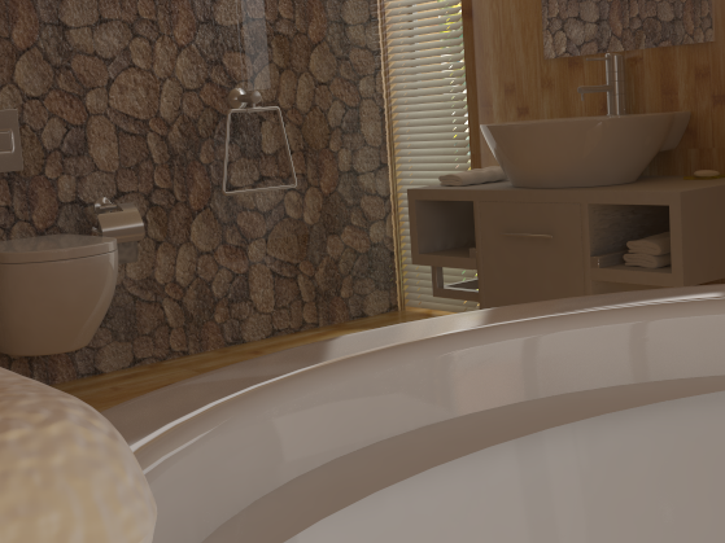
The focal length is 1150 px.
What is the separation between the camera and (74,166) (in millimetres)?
3908

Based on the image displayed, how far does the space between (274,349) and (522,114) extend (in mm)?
1255

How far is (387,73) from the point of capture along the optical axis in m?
4.73

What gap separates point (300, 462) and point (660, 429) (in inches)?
11.5

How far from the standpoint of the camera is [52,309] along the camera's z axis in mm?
3419

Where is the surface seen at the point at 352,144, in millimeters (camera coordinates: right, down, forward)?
(-41, -514, 4643)

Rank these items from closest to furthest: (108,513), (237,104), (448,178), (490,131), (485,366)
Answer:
(108,513) < (485,366) < (490,131) < (448,178) < (237,104)

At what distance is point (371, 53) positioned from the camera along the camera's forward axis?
4.68m

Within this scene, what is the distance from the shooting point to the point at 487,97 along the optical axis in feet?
14.2

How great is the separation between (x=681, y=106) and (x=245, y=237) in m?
1.67

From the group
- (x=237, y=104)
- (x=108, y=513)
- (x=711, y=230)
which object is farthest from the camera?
(x=237, y=104)

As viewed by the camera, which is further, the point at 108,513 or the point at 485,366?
the point at 485,366

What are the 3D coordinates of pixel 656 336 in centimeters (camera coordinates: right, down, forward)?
(21, 5, 82)

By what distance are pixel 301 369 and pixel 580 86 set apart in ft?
11.3

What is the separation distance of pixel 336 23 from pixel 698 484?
3917 mm

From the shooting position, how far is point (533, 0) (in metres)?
4.07

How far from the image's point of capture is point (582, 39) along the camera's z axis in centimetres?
392

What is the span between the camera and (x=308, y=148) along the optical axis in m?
4.51

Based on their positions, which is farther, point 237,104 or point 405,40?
point 405,40

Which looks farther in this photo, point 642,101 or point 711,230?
point 642,101

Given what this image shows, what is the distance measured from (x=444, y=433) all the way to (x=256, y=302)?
370 centimetres

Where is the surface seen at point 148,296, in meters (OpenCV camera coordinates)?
(-0.76, 0.09, 4.11)

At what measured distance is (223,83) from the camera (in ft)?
13.9
